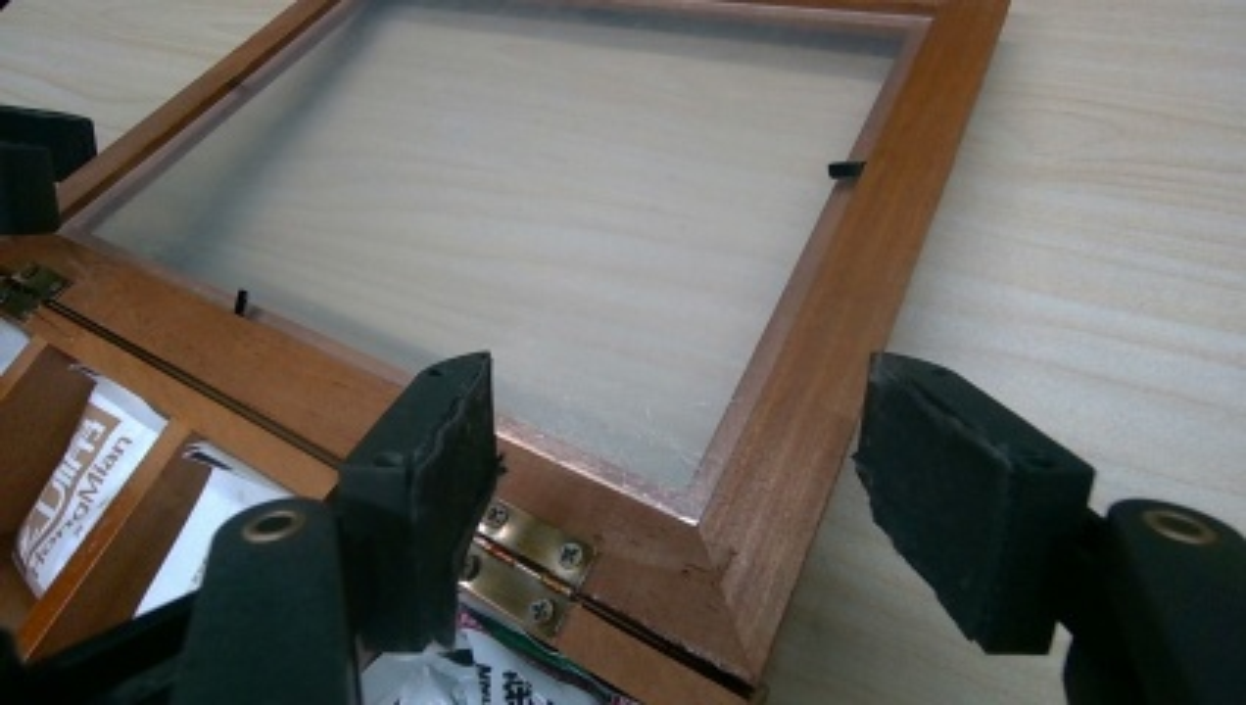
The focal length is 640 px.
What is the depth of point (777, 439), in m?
0.11
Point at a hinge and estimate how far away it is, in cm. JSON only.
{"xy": [530, 562], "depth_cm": 10.6}
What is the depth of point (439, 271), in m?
0.21
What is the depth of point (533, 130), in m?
0.22
